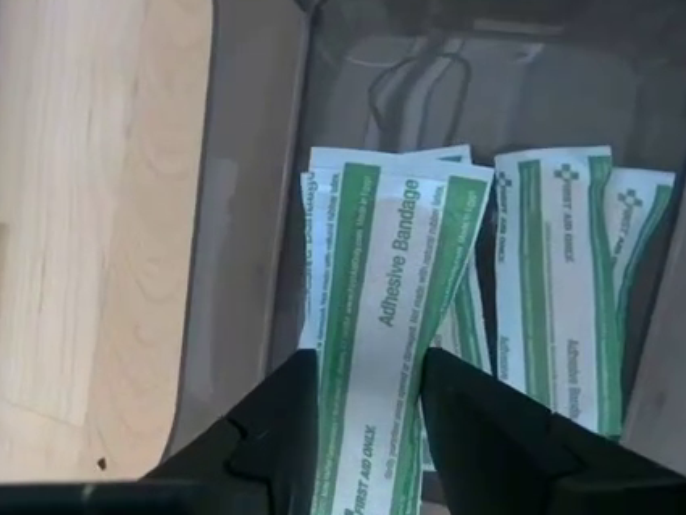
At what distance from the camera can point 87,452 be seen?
20.2cm

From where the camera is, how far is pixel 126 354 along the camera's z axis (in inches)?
7.61

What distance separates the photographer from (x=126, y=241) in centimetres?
18.8

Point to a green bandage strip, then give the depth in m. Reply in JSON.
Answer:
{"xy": [386, 334], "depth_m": 0.105}

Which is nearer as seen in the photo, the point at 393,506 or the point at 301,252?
the point at 393,506

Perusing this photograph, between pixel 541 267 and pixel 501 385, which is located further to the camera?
pixel 541 267

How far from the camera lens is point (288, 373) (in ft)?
0.299

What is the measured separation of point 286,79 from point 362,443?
0.116 meters

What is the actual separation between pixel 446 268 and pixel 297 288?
0.083 m

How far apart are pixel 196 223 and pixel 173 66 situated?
54 mm

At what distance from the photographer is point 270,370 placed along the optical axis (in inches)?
7.16

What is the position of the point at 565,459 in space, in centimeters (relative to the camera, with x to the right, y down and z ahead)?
(2.6, 2.4, 6.2)

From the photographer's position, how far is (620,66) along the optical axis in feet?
0.502

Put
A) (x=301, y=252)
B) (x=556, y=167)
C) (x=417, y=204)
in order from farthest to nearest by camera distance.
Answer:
(x=301, y=252), (x=556, y=167), (x=417, y=204)

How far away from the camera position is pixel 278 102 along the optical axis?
0.562ft

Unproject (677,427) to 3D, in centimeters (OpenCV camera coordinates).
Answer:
(10.2, 5.2, 16.1)

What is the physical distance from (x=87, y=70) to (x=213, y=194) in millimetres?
65

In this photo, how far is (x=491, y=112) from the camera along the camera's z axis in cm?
16.0
